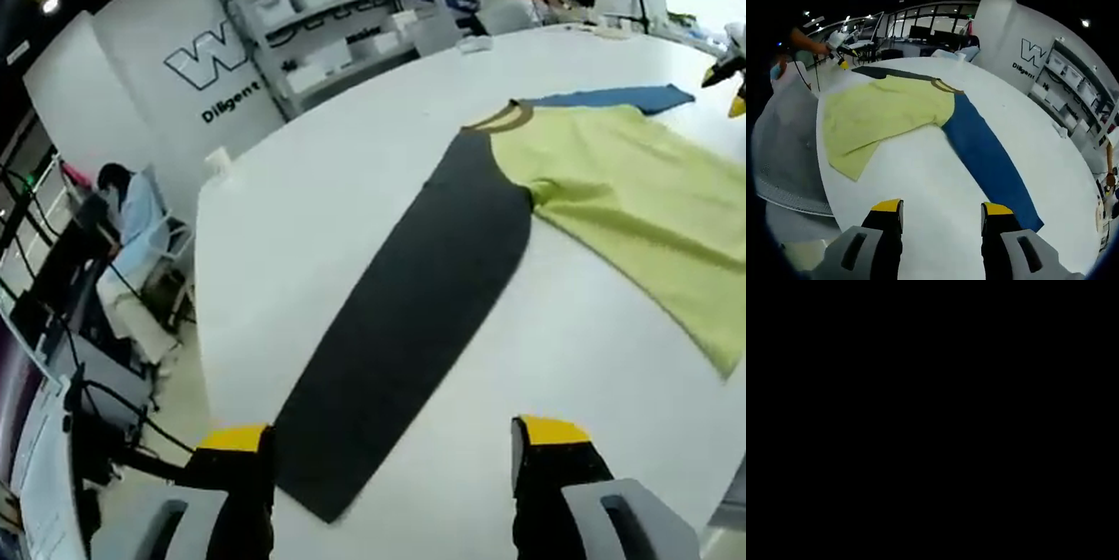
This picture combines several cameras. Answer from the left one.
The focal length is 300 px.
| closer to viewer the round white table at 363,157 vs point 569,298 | Point 569,298 |
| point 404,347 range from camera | 0.216 m |
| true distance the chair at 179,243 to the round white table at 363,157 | 1.699 m |
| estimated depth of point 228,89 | 1.925 m |
